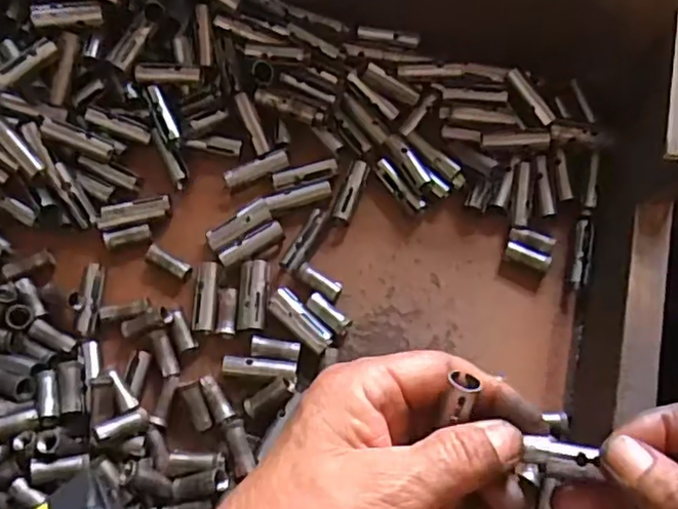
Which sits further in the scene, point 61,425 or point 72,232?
point 72,232

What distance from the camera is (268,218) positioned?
0.352 meters

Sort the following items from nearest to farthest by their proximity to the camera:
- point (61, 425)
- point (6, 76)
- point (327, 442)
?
1. point (327, 442)
2. point (61, 425)
3. point (6, 76)

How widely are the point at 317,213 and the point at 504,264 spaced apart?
0.105 m

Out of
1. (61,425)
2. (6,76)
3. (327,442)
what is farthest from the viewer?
(6,76)

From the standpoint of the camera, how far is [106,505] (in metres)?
0.232

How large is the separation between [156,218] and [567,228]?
225 millimetres

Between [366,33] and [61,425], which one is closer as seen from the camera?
[61,425]

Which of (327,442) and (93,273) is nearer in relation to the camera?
(327,442)

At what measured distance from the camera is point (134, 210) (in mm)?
352

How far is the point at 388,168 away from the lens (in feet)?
1.191

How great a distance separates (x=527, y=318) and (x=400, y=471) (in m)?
0.165

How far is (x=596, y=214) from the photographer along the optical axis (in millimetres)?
351

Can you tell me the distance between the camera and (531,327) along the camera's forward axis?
34.2 centimetres

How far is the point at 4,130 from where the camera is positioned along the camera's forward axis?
350mm

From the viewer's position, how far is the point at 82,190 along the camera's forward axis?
0.353 m

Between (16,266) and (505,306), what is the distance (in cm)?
25.9

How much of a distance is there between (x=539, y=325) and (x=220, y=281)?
0.170 meters

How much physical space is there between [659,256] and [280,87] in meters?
0.213

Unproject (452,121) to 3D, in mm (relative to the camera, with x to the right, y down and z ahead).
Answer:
(65, -76, 374)

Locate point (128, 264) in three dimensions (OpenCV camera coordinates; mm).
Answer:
(-114, 5, 354)

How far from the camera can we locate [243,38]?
37.8 cm

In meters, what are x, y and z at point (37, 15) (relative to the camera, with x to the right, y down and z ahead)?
(-0.164, -0.130, 0.355)
